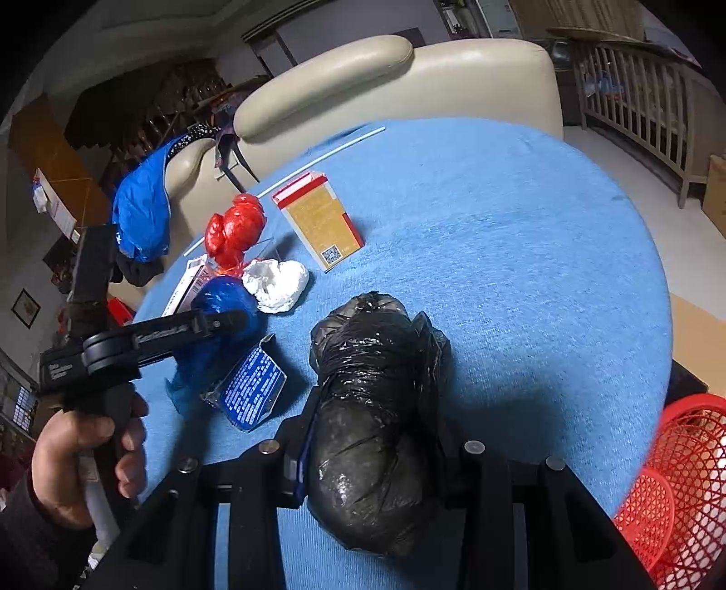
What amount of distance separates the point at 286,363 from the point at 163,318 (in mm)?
102

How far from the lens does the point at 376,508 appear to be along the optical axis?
6.6 cm

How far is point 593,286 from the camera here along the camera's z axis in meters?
0.141

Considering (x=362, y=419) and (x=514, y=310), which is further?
(x=514, y=310)

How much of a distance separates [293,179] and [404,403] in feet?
1.912

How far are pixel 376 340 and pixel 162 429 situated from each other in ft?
0.914

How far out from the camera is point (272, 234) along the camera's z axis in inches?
14.98

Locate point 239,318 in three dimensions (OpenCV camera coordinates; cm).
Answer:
(-10.7, -0.1, 21.9)

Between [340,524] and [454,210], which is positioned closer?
[340,524]

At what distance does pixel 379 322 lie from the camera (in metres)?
0.125

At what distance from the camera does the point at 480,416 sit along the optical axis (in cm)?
13.3

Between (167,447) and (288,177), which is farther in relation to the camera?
(288,177)

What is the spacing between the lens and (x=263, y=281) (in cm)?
23.7

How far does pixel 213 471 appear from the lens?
0.227 ft

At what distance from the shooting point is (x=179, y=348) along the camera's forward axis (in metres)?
0.164

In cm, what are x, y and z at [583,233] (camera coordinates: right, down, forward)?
(17.5, -6.9, 16.7)

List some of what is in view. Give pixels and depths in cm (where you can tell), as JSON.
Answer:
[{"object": "red mesh basket", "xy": [681, 472]}, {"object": "blue cloth", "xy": [522, 254], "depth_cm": 18.2}, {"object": "knotted black trash bag", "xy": [377, 409], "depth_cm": 8.9}, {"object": "blue printed wrapper", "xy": [254, 386], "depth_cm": 17.7}]

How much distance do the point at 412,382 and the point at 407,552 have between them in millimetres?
63
